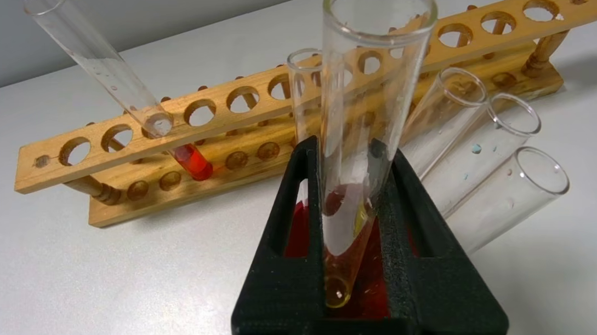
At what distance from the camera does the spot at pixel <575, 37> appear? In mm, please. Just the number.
319
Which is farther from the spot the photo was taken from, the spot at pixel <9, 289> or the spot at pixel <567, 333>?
spot at pixel <9, 289>
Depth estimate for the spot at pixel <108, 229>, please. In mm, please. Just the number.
320
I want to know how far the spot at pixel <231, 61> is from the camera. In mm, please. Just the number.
385
